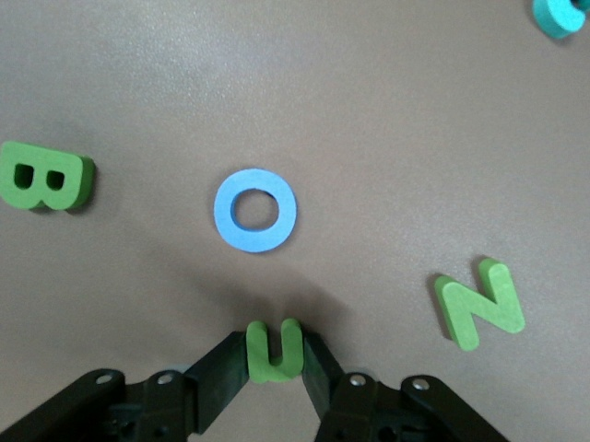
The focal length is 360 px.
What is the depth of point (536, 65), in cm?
14.3
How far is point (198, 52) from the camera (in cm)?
13.9
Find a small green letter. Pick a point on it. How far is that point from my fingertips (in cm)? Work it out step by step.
Where the fingertips would meet: at (275, 359), depth ≈ 16.4 cm
Small green letter: at (40, 177), depth ≈ 13.5 cm
Forward = object depth − fingertip depth = 13.5 − 16.4 = -2.9 cm
Right of the fingertips ≈ -8.8 cm
Down from the fingertips ≈ -8.0 cm
Distance = √(forward² + right² + down²) = √((-2.9)² + (-8.8)² + (-8.0)²) = 12.2 cm
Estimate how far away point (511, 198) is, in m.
0.15
